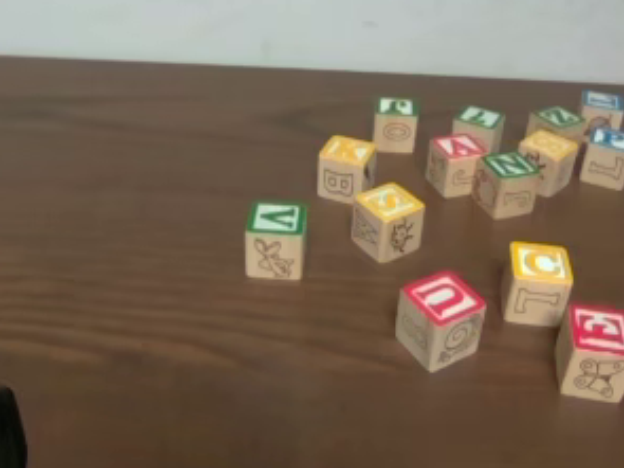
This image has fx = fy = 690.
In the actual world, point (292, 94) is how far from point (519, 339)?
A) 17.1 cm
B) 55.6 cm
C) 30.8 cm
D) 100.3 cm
C

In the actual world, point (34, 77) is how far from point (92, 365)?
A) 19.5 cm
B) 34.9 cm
B

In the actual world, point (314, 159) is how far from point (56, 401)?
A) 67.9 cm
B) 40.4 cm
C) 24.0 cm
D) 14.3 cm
C

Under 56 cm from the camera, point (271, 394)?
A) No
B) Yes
B

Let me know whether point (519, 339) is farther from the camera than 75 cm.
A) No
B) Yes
A

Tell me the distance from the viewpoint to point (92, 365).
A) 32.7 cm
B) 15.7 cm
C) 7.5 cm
A

